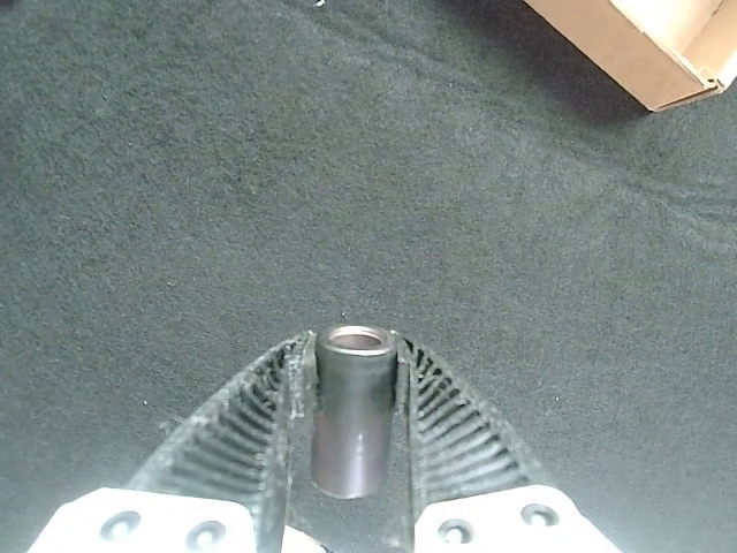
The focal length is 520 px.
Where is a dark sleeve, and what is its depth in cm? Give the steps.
Location: (354, 416)
Edge pixels: (351, 497), (358, 326)
Apparent size = √((358 − 351)² + (497 − 326)²) = 171 px
Actual size ≈ 4.3 cm
Depth = focal length × actual size ÷ apparent size = 520 × 4.3 ÷ 171 = 13.1 cm
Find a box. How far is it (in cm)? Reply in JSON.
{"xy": [645, 47], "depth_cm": 21.4}
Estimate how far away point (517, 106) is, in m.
0.243
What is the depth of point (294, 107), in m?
0.232
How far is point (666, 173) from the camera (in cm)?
25.1
